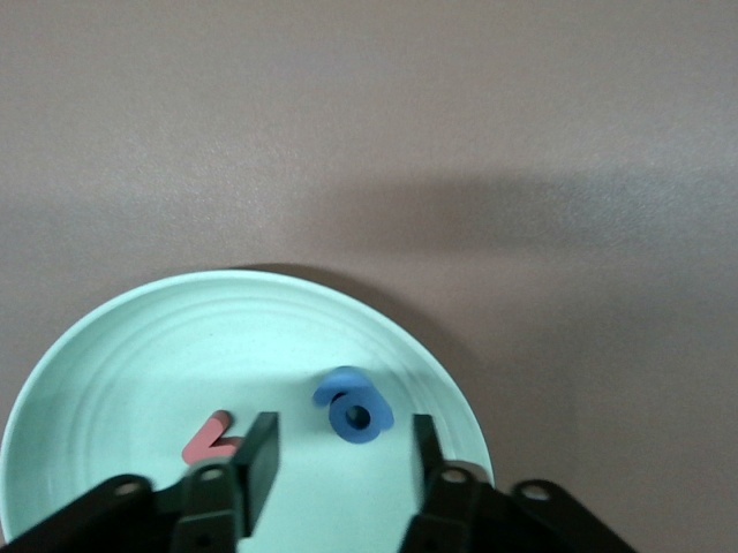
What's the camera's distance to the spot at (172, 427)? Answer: 20 cm
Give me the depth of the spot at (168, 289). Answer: 17 cm
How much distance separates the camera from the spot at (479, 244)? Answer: 19 cm
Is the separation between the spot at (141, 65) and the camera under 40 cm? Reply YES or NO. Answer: YES
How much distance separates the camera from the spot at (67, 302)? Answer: 19 cm
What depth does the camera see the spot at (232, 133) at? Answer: 18 cm
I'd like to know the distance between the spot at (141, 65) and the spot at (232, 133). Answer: 4 cm
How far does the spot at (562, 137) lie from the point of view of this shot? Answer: 18 cm
